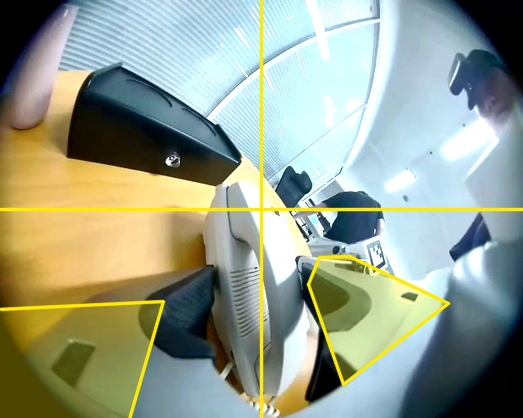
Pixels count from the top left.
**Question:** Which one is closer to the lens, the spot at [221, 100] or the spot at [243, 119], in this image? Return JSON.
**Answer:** {"result": "spot at [221, 100]"}

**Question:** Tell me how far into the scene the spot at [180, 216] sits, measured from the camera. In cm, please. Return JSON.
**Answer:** {"result_cm": 14.4}

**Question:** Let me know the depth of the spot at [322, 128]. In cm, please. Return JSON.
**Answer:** {"result_cm": 117.2}

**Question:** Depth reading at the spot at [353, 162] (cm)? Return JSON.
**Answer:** {"result_cm": 339.4}

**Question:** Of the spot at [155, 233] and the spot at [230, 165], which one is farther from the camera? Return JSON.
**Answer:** {"result": "spot at [230, 165]"}

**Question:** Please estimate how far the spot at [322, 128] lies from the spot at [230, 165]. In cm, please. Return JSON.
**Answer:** {"result_cm": 146.3}

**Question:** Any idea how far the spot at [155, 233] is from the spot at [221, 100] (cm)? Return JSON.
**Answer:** {"result_cm": 75.0}

